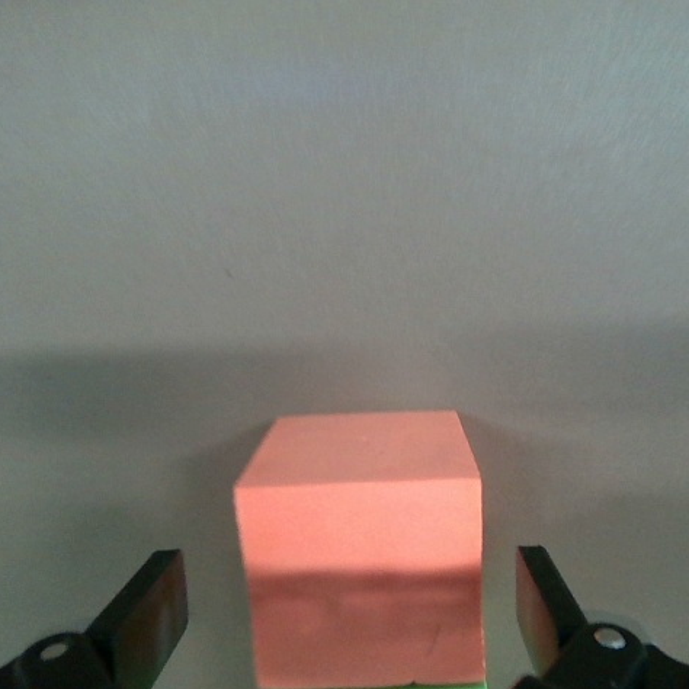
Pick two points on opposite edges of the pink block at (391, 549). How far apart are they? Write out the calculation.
True size ≈ 6.0 cm
Edge pixels: (243, 555), (480, 546)
Apparent size = √((480 − 243)² + (555 − 546)²) = 237 px
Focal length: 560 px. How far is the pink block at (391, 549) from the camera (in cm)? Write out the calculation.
Depth = focal length × true size / apparent size = 560 × 6.0 / 237 = 14.2 cm
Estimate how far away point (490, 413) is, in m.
0.193
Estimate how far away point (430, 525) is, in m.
0.138
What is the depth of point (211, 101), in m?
0.177
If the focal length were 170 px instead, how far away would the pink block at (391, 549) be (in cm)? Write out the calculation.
Depth = focal length × true size / apparent size = 170 × 6.0 / 237 = 4.3 cm
